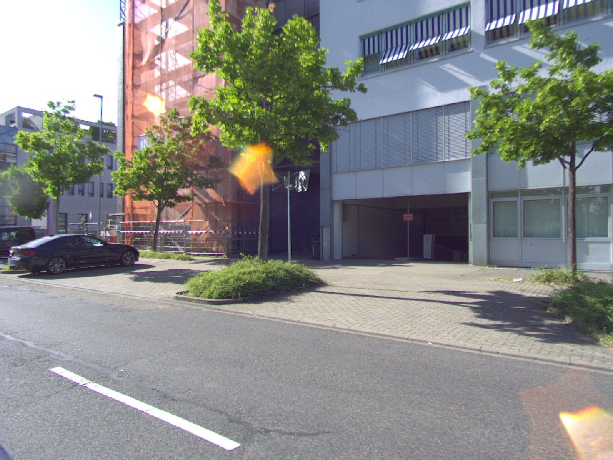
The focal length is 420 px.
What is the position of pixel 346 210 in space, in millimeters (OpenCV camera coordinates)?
(2030, -960, 20835)

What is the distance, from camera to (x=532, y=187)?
1478 cm

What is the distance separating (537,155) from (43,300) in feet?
44.0

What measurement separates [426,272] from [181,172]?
47.2 feet

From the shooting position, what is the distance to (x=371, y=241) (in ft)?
76.6

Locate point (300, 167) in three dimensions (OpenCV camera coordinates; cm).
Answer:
(-16, -152, 1035)

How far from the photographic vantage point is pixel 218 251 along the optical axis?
22.2m

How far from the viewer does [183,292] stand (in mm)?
10782

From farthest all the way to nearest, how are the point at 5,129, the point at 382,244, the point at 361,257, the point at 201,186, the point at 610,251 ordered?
the point at 5,129 → the point at 382,244 → the point at 361,257 → the point at 201,186 → the point at 610,251

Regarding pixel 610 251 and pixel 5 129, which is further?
pixel 5 129

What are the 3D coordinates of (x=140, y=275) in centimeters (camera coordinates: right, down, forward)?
(-594, 157, 1486)

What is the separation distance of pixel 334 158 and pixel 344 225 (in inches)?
135

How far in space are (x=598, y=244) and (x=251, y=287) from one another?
38.8 feet

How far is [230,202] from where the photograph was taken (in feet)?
73.8

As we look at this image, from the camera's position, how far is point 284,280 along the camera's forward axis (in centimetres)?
1035

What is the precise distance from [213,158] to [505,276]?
14.6m

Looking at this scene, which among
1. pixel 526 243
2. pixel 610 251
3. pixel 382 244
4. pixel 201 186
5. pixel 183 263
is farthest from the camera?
pixel 382 244

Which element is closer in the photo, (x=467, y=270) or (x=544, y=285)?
(x=544, y=285)

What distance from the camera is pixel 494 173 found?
15.5 m

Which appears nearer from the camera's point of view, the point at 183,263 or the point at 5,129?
the point at 183,263

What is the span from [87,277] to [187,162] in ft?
34.4

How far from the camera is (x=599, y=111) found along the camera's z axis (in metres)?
10.8

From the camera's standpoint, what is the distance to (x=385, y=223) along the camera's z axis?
81.6 feet
